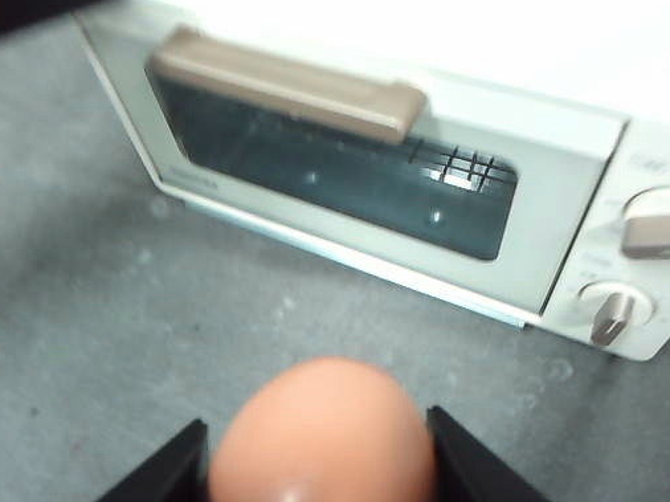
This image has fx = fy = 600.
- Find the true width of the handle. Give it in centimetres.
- 2.4 cm
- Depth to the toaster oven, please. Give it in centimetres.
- 27.3 cm
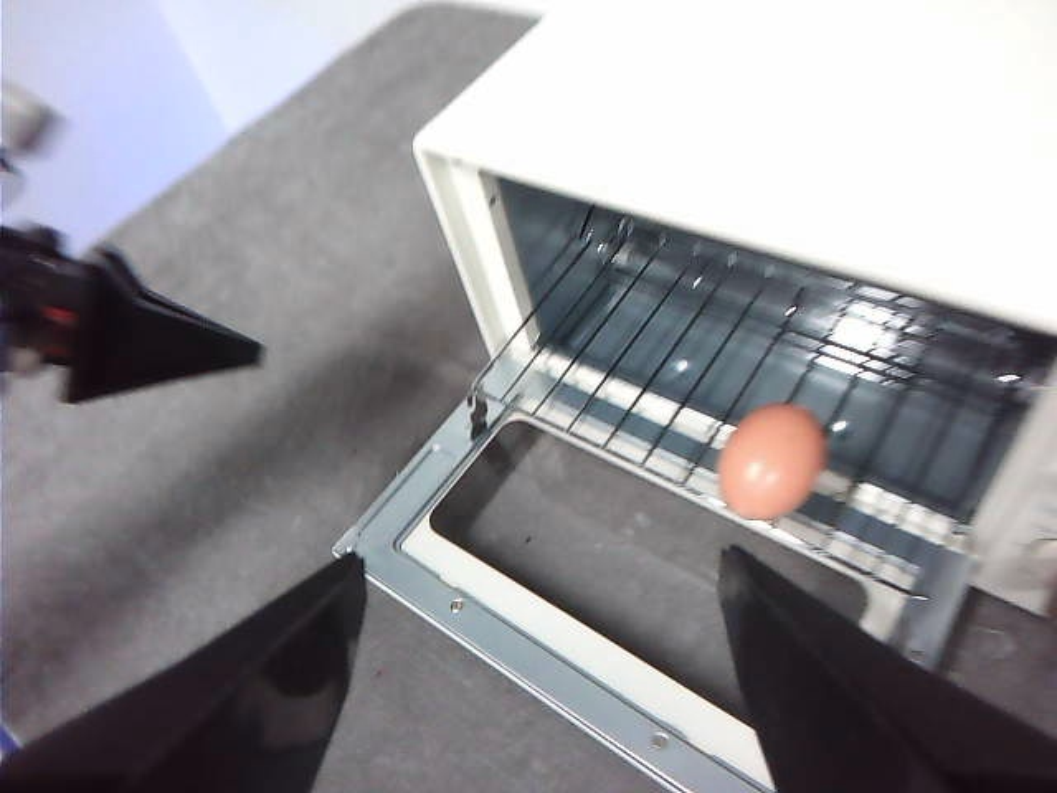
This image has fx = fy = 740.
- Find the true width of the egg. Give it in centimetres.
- 4.3 cm
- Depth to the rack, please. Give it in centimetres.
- 49.5 cm
